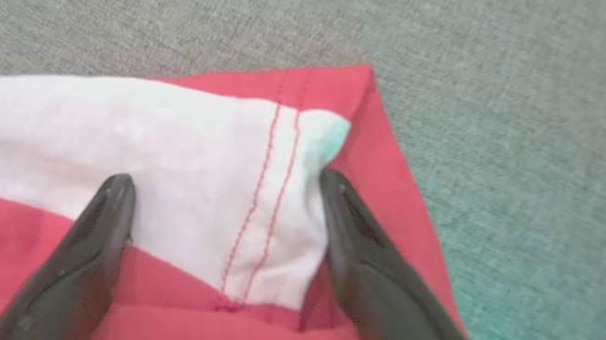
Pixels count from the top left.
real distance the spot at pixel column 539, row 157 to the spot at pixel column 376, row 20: 0.052 metres
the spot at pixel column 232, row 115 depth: 0.105 metres
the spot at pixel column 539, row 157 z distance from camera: 0.120 metres
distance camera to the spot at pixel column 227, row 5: 0.123 metres
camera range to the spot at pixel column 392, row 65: 0.122 metres
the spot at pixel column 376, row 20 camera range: 0.125 metres
